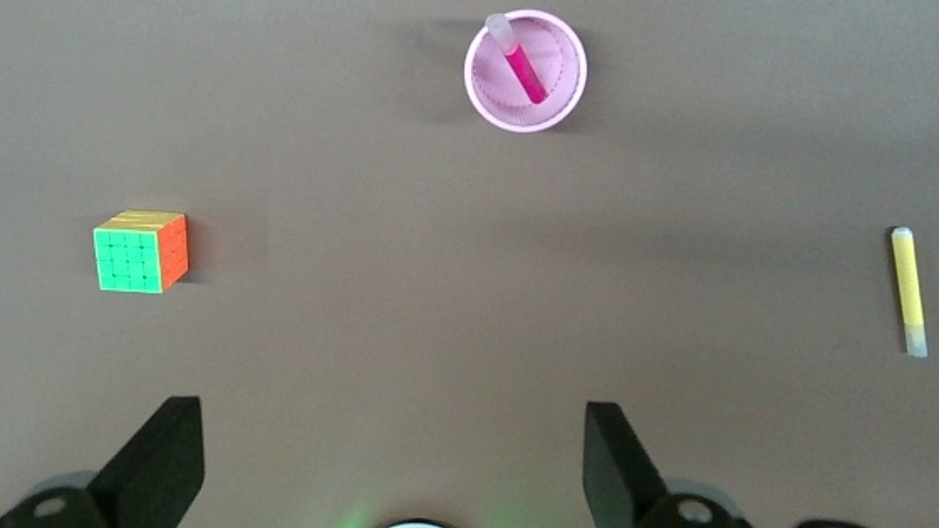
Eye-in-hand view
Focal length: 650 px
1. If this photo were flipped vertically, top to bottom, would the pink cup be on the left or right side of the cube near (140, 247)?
right
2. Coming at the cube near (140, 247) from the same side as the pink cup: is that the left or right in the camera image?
right
